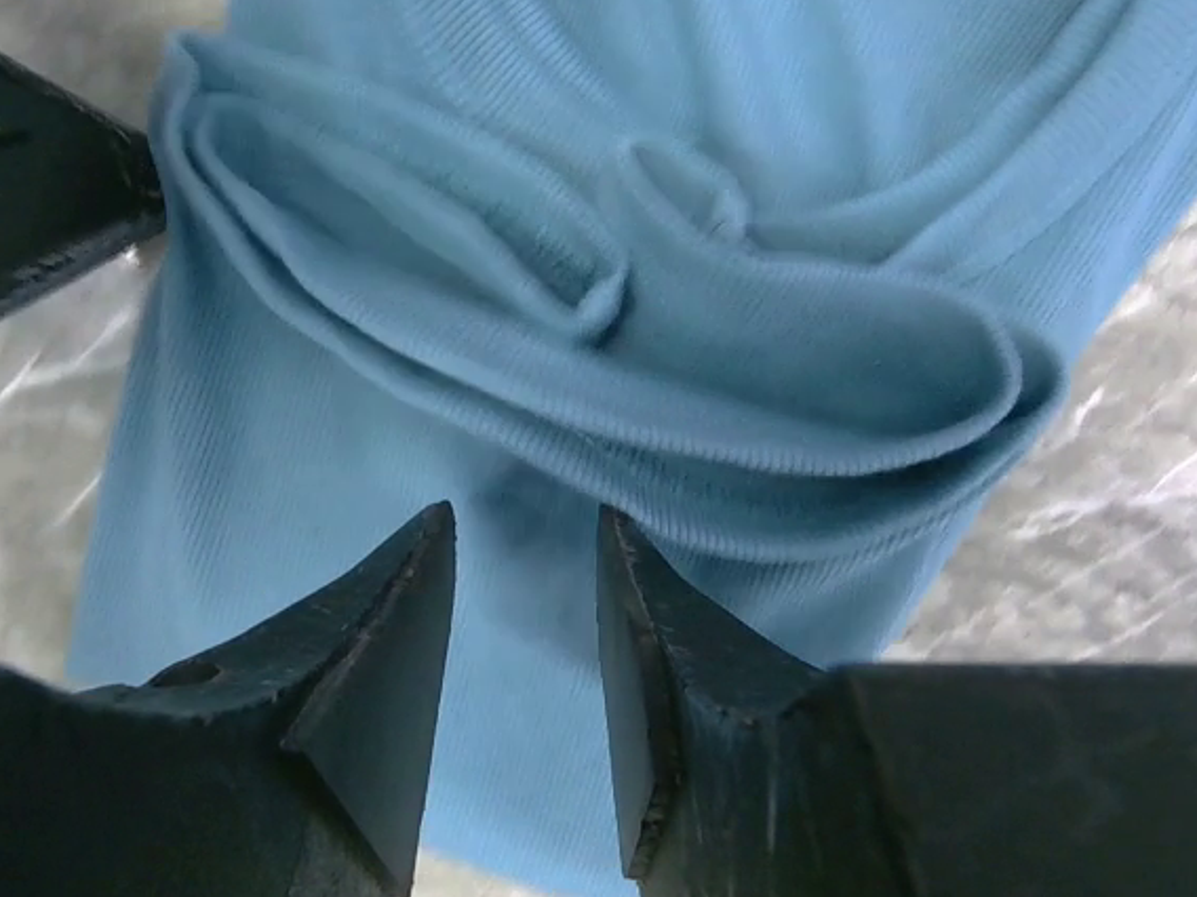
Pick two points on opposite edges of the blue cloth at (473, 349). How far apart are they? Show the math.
True size ≈ 17.5 cm
Edges: (151, 301), (1035, 435)
Size in pixels = √((1035 − 151)² + (435 − 301)²) = 894 px
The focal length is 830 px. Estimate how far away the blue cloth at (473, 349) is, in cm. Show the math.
Depth = focal length × true size / size in pixels = 830 × 17.5 / 894 = 16.2 cm
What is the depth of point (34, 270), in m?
0.132
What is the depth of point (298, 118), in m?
0.161
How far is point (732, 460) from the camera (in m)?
0.155
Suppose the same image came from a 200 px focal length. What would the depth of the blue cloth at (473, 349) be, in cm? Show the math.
Depth = focal length × true size / size in pixels = 200 × 17.5 / 894 = 3.9 cm
